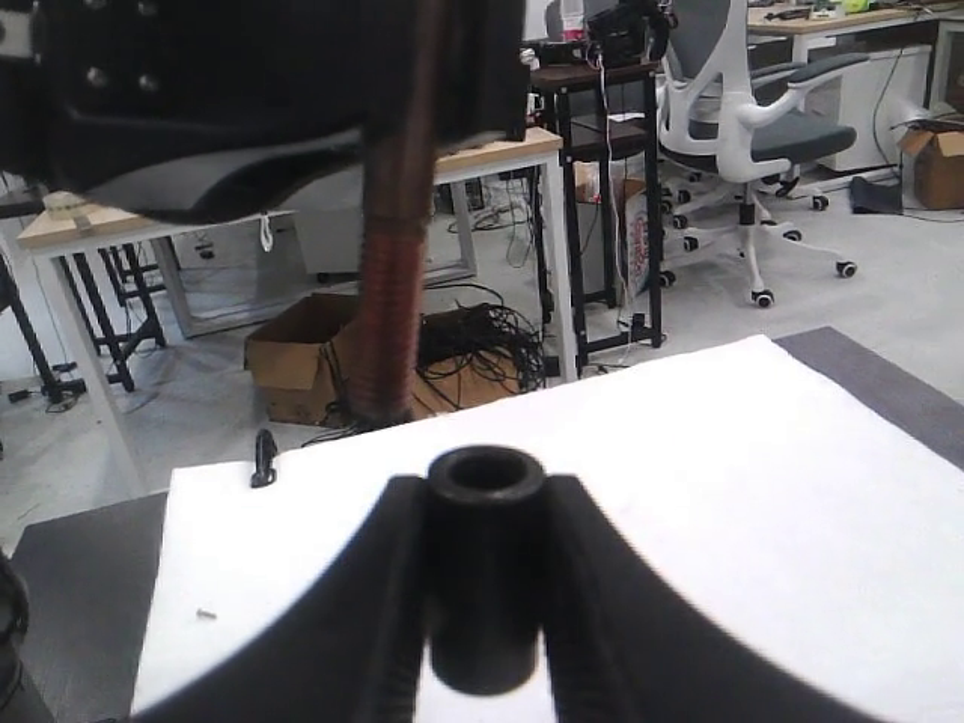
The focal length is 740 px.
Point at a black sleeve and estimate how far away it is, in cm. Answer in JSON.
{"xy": [484, 565], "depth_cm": 10.5}
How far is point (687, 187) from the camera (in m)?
2.979
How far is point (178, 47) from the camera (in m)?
0.110
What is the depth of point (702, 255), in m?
2.584
